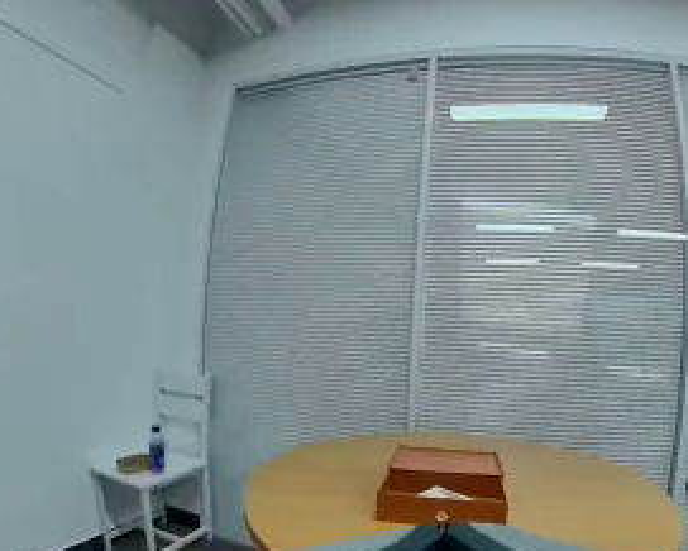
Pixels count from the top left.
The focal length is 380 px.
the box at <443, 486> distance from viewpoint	0.70 metres.
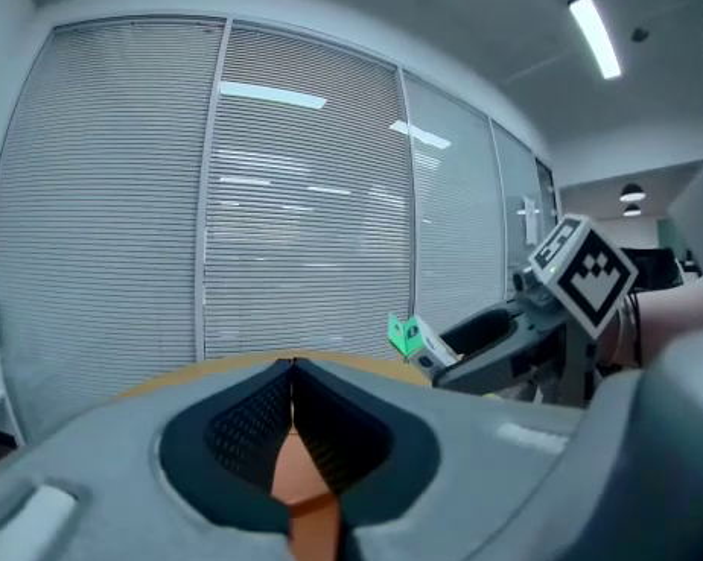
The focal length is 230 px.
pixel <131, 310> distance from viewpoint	0.66 metres.
